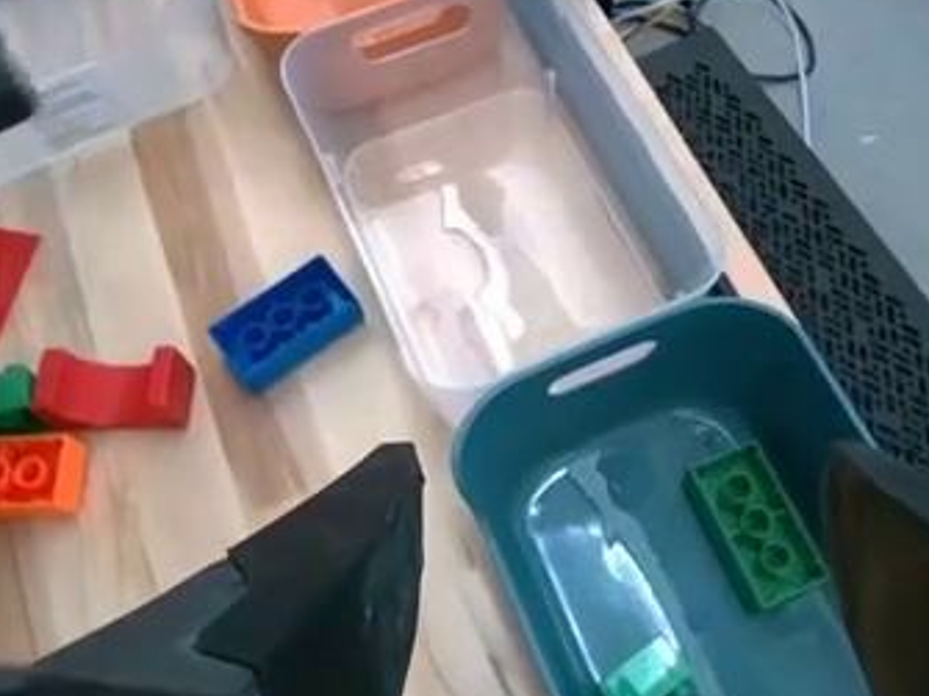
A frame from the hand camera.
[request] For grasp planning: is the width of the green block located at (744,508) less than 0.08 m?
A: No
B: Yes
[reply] B
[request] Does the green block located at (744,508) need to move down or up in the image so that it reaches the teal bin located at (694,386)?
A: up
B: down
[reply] A
